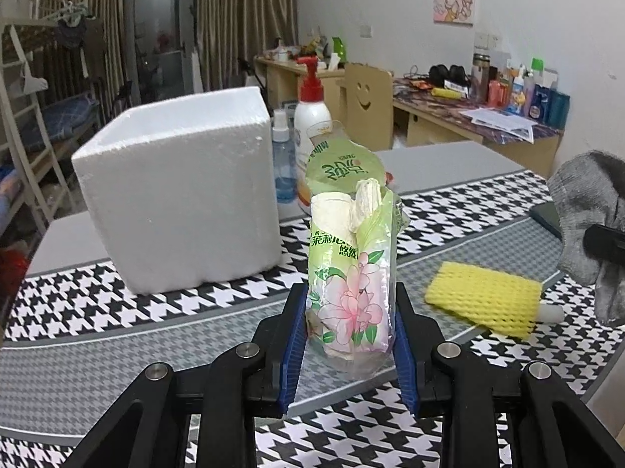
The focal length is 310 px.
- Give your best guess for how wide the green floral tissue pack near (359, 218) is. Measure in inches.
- 1.3 in.
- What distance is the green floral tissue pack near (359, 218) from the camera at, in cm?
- 11.9 cm.
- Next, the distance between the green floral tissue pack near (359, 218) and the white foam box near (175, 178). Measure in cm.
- 16.9 cm.
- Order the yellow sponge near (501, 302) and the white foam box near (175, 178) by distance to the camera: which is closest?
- The white foam box.
